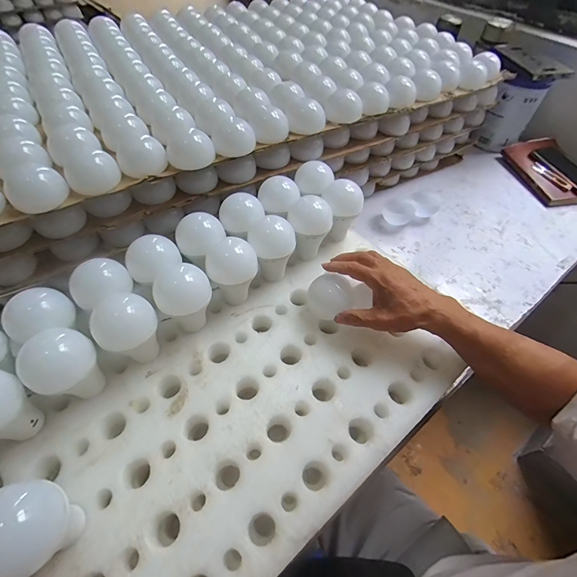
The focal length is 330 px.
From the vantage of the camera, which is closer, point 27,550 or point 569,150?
point 27,550

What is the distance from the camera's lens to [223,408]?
0.384 m

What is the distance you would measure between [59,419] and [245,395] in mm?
211

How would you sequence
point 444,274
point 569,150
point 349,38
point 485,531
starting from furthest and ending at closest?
1. point 485,531
2. point 569,150
3. point 349,38
4. point 444,274

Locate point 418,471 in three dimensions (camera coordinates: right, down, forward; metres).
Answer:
(0.428, 0.603, 1.091)

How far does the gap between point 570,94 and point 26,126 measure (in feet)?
3.765

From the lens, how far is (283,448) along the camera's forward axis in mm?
359

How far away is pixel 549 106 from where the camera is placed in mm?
843

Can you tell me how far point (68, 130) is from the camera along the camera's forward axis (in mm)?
471

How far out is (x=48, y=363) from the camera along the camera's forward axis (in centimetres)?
32.8

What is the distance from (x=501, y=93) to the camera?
79.4 centimetres

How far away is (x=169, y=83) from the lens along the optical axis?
0.589 metres

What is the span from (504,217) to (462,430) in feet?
2.647

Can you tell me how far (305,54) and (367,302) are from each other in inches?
23.17

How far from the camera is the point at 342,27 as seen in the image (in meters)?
0.785

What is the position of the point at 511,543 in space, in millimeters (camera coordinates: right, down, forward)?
(666, 762, 991)

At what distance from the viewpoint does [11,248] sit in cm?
44.9

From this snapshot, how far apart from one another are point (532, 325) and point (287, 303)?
3.910 ft

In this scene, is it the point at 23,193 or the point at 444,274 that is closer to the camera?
the point at 23,193

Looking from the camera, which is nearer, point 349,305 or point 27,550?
point 27,550

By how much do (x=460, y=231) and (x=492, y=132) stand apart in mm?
371

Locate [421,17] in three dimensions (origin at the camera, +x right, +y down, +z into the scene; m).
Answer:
(0.401, -0.819, 1.000)

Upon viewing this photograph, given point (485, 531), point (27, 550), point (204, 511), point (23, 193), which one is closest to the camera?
point (27, 550)
